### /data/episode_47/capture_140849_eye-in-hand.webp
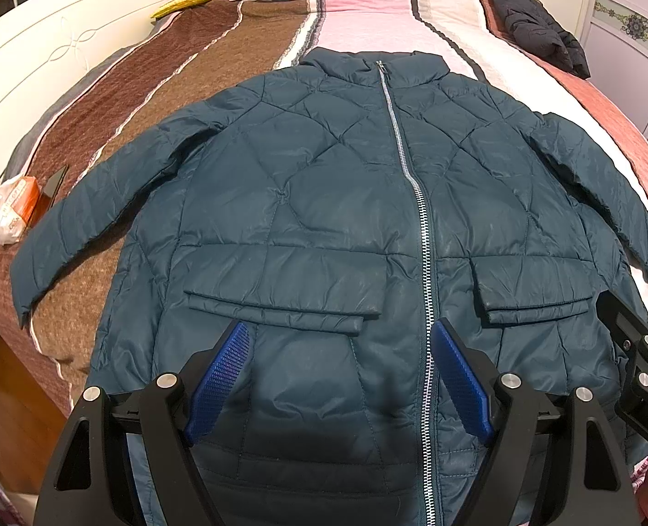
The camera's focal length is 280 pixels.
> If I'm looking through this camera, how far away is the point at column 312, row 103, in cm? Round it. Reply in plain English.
From the look of it, the point at column 312, row 103 is 32 cm from the camera.
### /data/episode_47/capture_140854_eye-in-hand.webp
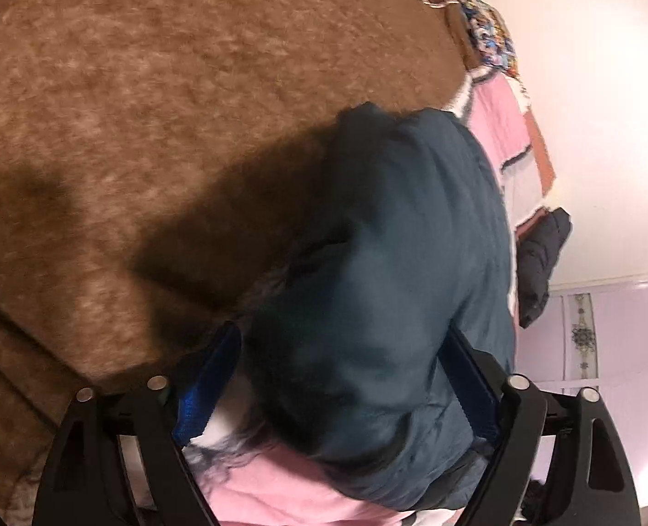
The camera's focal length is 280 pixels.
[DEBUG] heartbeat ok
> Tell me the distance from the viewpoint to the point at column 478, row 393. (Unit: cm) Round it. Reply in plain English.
In this image, the depth of the point at column 478, row 393 is roughly 7 cm.
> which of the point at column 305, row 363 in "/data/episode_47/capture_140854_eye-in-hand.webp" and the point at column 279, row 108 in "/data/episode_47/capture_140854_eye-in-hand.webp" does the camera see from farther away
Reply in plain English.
Comparing how far the point at column 305, row 363 in "/data/episode_47/capture_140854_eye-in-hand.webp" and the point at column 279, row 108 in "/data/episode_47/capture_140854_eye-in-hand.webp" are from the camera, the farther is the point at column 279, row 108 in "/data/episode_47/capture_140854_eye-in-hand.webp".
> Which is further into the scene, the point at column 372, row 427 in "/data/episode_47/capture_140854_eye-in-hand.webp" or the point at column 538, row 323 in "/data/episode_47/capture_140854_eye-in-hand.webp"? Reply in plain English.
Between the point at column 372, row 427 in "/data/episode_47/capture_140854_eye-in-hand.webp" and the point at column 538, row 323 in "/data/episode_47/capture_140854_eye-in-hand.webp", the object deeper in the scene is the point at column 538, row 323 in "/data/episode_47/capture_140854_eye-in-hand.webp".
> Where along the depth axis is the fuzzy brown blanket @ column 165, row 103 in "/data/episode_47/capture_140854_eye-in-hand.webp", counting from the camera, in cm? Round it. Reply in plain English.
The distance from the camera to the fuzzy brown blanket @ column 165, row 103 in "/data/episode_47/capture_140854_eye-in-hand.webp" is 9 cm.
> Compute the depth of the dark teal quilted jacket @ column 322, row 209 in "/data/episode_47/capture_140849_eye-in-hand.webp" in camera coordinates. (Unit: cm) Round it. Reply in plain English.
Relative to the camera, the dark teal quilted jacket @ column 322, row 209 in "/data/episode_47/capture_140849_eye-in-hand.webp" sits at a depth of 21 cm.
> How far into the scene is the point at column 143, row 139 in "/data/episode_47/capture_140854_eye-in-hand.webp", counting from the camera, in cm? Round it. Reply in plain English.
The point at column 143, row 139 in "/data/episode_47/capture_140854_eye-in-hand.webp" has a depth from the camera of 9 cm.
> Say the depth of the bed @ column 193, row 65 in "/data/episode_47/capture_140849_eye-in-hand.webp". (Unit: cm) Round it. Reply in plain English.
The z-distance from the camera to the bed @ column 193, row 65 in "/data/episode_47/capture_140849_eye-in-hand.webp" is 52 cm.
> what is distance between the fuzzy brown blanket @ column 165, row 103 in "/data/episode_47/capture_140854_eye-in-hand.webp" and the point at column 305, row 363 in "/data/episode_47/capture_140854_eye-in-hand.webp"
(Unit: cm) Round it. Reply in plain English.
The real-world distance between the fuzzy brown blanket @ column 165, row 103 in "/data/episode_47/capture_140854_eye-in-hand.webp" and the point at column 305, row 363 in "/data/episode_47/capture_140854_eye-in-hand.webp" is approximately 12 cm.
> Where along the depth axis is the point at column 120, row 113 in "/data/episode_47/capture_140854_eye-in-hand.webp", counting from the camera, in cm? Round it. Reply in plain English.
The point at column 120, row 113 in "/data/episode_47/capture_140854_eye-in-hand.webp" sits 8 cm from the camera.
